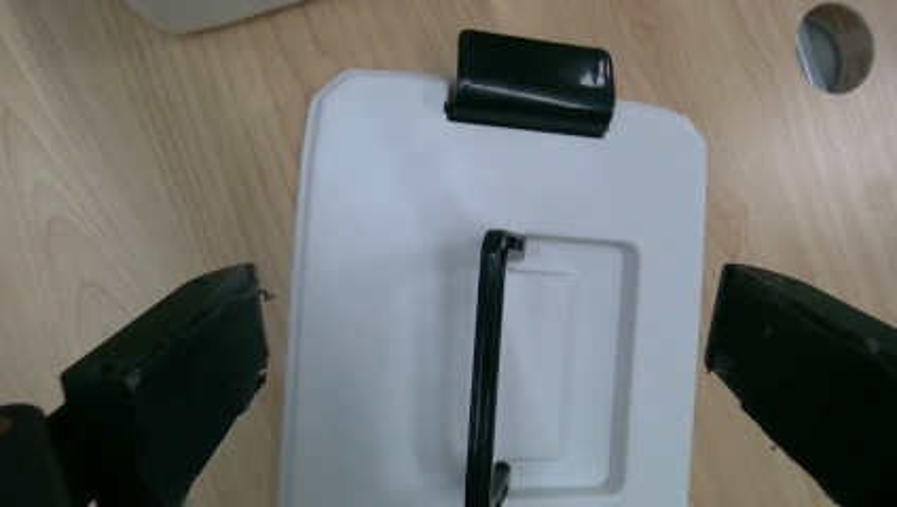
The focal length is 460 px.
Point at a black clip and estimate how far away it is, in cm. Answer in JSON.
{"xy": [534, 85], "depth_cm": 18.4}
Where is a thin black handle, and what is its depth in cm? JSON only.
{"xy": [487, 484], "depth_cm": 15.1}
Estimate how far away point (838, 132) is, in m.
0.249
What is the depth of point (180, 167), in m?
0.196
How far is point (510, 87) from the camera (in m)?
0.182
